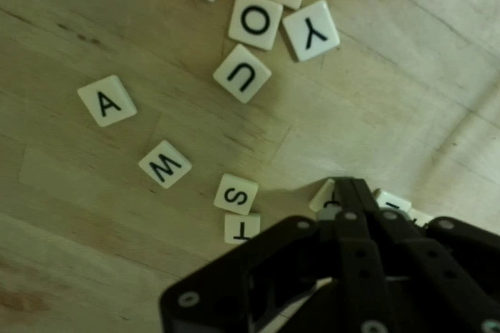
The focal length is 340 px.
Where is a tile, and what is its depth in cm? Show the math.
Location: (104, 96)
Edge pixels: (88, 110), (126, 92)
Apparent size = √((126 - 88)² + (110 - 92)²) = 42 px
Real size ≈ 2.0 cm
Depth = focal length · real size / apparent size = 340 · 2.0 / 42 = 16.2 cm
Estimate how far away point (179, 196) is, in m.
0.18
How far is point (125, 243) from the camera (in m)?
0.19
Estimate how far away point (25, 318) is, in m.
0.21
